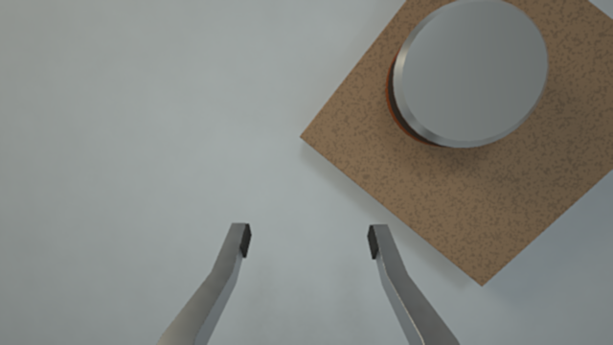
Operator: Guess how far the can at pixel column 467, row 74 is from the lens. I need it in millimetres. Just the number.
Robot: 138
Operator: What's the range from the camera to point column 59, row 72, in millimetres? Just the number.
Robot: 240
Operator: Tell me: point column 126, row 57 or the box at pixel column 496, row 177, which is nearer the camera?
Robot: box at pixel column 496, row 177
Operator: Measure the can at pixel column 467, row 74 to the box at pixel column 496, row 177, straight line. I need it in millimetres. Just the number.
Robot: 84
